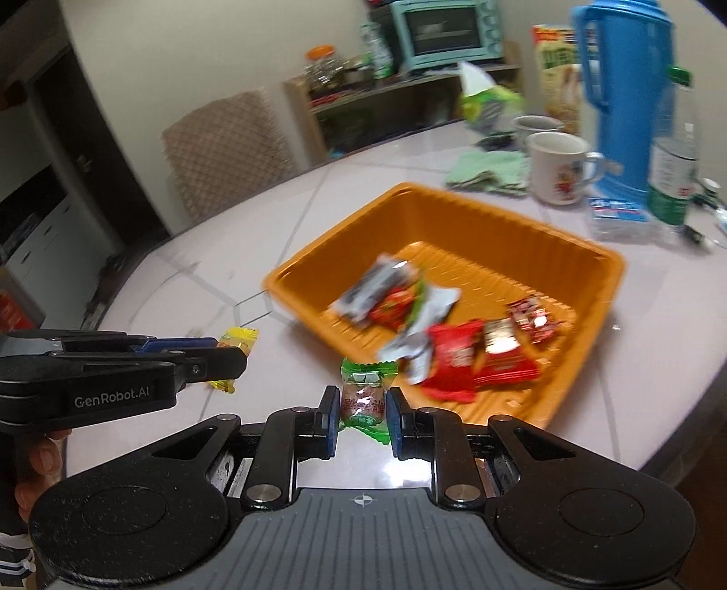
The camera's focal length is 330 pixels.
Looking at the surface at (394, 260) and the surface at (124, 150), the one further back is the surface at (124, 150).
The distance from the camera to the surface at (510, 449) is 7.0 centimeters.
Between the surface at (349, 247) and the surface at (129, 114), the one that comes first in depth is the surface at (349, 247).
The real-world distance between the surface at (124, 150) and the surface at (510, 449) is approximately 163.4 centimeters.
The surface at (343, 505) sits 5.4 centimeters from the camera.
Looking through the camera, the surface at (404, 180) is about 54.1 centimeters away.
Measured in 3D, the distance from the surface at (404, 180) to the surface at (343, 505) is 55.6 centimeters.
